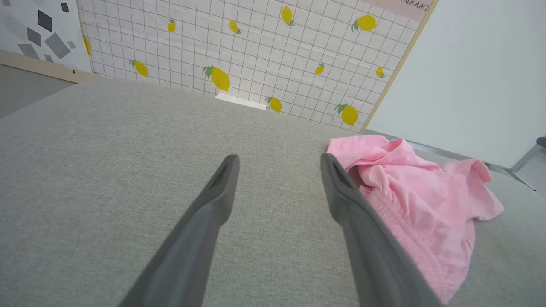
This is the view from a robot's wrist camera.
farthest of the garment at pixel (x=418, y=200) and pixel (x=124, y=34):
Pixel (x=124, y=34).
shallower of pixel (x=332, y=265) and pixel (x=392, y=46):
Pixel (x=332, y=265).
pixel (x=47, y=204) depth estimate:
17.8 centimeters.
pixel (x=234, y=258) depth from viewpoint:
17.9 centimeters.
pixel (x=450, y=23) z-depth:
84.8 centimeters.
spatial distance pixel (x=47, y=204) to the garment at pixel (x=418, y=200):
36.1 centimeters.
